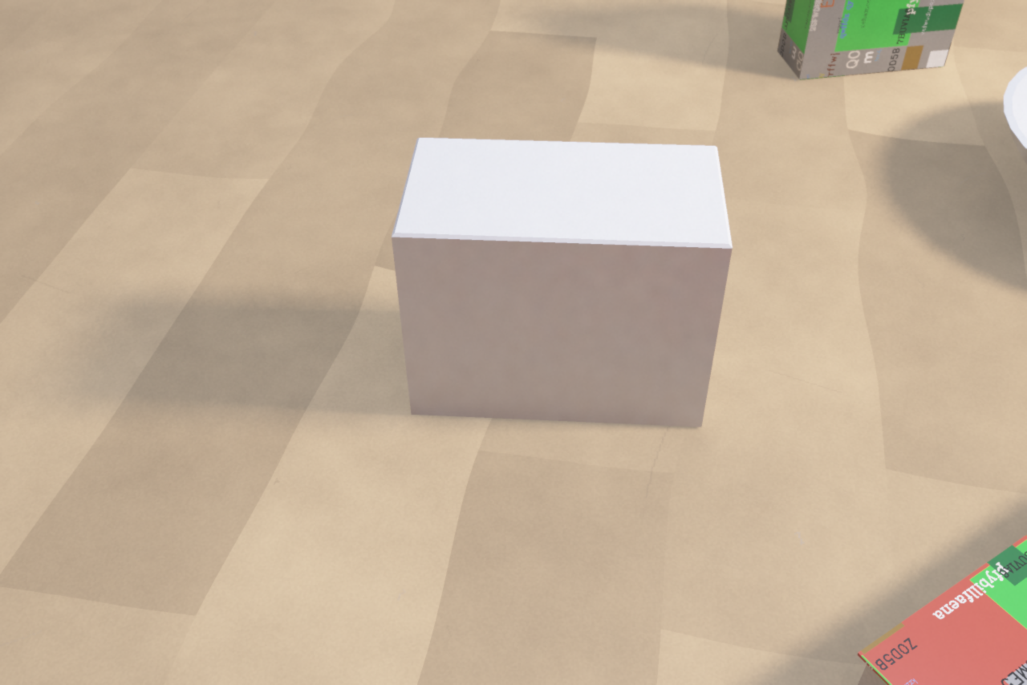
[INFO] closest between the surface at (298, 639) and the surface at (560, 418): The surface at (298, 639).
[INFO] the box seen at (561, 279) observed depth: 26.2 cm.
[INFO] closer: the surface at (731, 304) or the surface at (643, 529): The surface at (643, 529).
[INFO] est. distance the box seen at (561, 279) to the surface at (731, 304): 9.7 cm.
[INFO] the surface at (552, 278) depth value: 26.2 cm.
